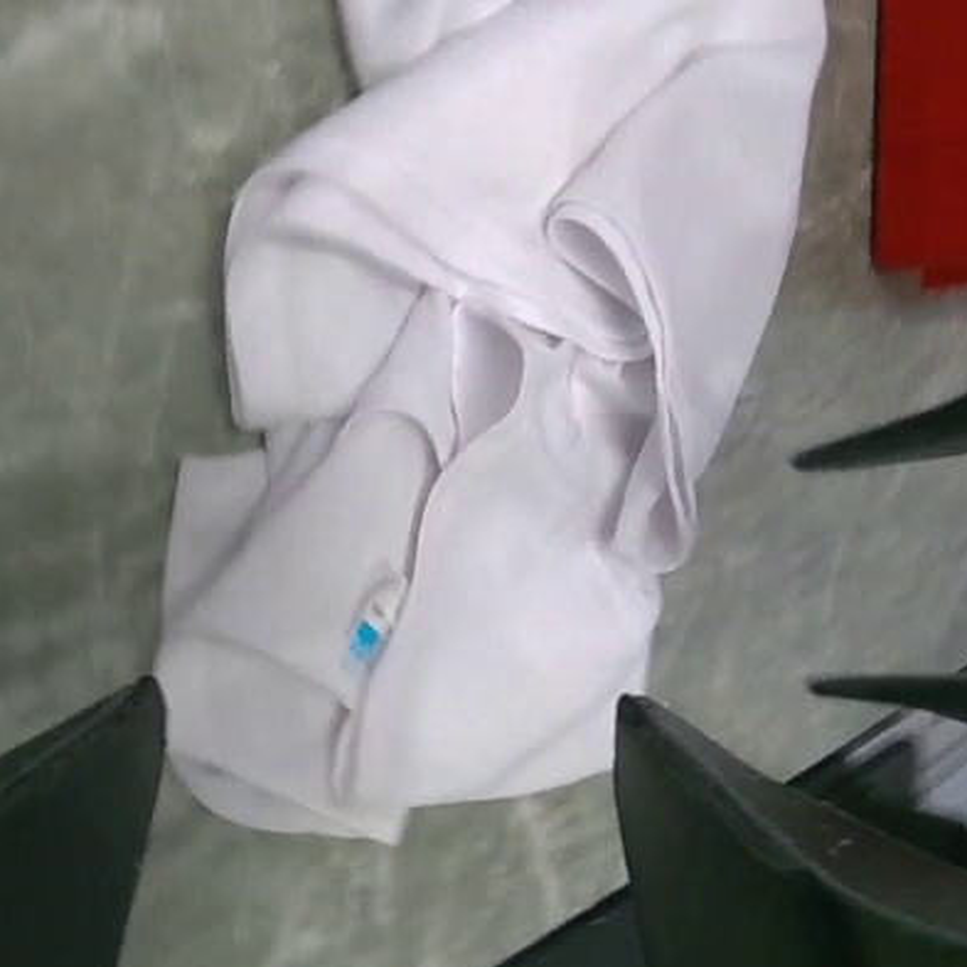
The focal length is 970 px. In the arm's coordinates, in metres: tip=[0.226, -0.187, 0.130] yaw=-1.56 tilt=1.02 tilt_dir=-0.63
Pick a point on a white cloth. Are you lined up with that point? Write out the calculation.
White cloth: pixel (503, 276)
Where the gripper would land if lowered vertically: (59, 620)
Gap right in the image: about 0.123 m
Gap up in the image: about 0.095 m
Image right, in the arm's axes = (cos(yaw), sin(yaw)) = (cos(-1.56), sin(-1.56)) = (0.011, -1.000)
Image up, in the arm's axes = (-sin(yaw), cos(yaw)) = (1.000, 0.011)
Move = gap right * image right + gap up * image up = 0.123 * (0.011, -1.000) + 0.095 * (1.000, 0.011) = (0.096, -0.122) m
Target = tip + move = (0.226, -0.187) + (0.096, -0.122) = (0.322, -0.309) m
Distance to move = sqrt(0.096^2 + (-0.122)^2) = 0.155 m
Lined up (within 0.02 m)? 0.155 >= 0.02, so no
